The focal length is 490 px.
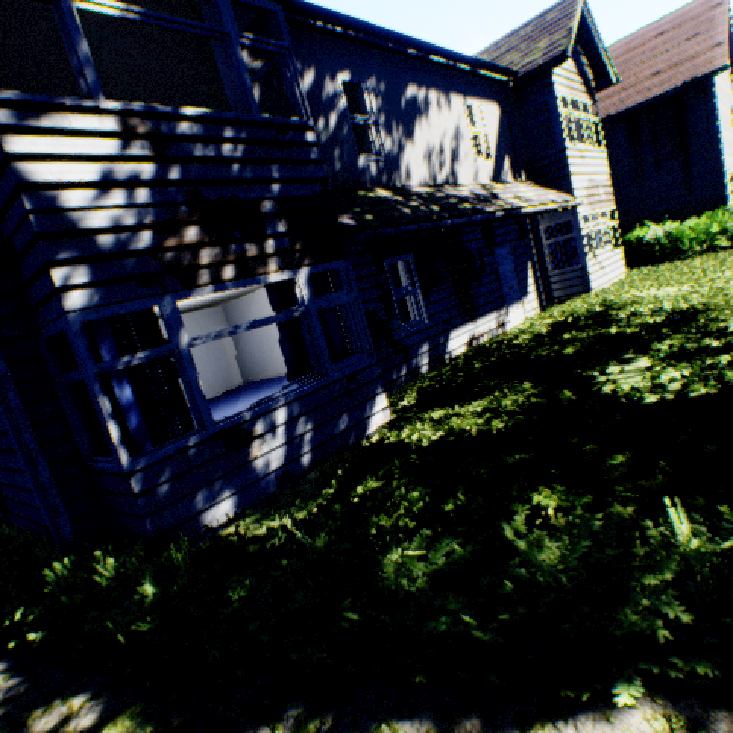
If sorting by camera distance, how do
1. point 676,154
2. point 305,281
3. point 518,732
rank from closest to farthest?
point 518,732, point 305,281, point 676,154

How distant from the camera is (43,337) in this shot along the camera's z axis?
4909 millimetres

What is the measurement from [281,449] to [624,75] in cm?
2953

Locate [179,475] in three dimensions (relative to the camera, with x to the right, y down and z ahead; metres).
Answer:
(-2.00, 1.17, 4.94)

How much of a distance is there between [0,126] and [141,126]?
54.0 inches

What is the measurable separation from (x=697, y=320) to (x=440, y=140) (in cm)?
681

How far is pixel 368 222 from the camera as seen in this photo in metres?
7.87

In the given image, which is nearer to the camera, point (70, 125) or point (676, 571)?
point (676, 571)

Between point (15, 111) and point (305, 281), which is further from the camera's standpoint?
point (305, 281)

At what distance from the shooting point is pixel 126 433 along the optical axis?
4.95m

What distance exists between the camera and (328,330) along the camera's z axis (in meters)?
7.52

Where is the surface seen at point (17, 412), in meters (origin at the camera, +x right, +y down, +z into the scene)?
(-3.64, 0.47, 4.73)

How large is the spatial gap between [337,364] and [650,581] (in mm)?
5306

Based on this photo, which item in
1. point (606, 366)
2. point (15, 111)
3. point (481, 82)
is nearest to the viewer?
point (15, 111)

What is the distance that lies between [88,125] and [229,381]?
46.7 ft

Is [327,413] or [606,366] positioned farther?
[606,366]

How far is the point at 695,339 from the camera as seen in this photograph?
8525 mm

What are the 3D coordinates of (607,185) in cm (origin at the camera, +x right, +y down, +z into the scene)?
(835, -626, 1834)

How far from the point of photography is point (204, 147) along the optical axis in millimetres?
5708

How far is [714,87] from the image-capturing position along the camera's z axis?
2328 cm

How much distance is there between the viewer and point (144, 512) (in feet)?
15.1

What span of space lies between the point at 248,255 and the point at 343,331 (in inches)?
79.2

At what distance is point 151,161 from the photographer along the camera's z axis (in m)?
5.17
